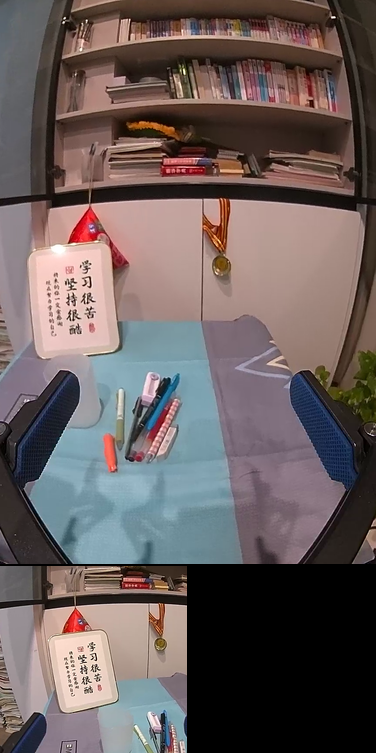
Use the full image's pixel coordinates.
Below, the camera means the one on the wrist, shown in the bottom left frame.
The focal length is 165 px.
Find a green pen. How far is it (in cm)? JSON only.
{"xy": [144, 743], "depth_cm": 35.7}
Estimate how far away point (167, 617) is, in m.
0.76
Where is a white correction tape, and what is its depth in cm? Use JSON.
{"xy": [154, 720], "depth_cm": 41.5}
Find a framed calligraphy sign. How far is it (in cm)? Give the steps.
Position in the image: (82, 670)
Edges: (75, 632), (89, 708)
Apparent size = sqrt((89 - 75)**2 + (708 - 632)**2) = 77 px
Physical size ~ 24.3 cm
Distance from the camera = focal length * physical size / apparent size = 165 * 24.3 / 77 = 52.1 cm
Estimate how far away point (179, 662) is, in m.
0.85
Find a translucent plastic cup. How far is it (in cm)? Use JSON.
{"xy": [115, 735], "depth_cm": 29.6}
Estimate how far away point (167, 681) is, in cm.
66.1
